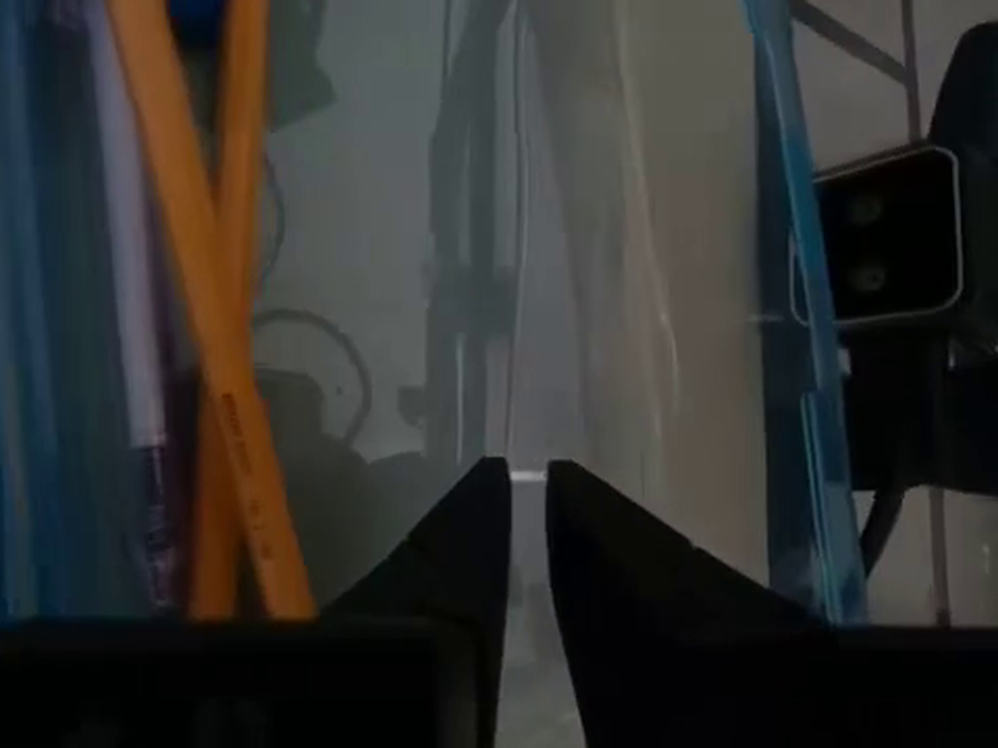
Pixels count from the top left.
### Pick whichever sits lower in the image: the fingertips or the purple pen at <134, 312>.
the fingertips

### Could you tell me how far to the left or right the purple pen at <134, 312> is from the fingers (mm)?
left 64

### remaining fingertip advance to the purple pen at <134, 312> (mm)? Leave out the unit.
7

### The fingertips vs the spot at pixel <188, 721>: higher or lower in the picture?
higher

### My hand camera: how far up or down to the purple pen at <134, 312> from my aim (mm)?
up 29

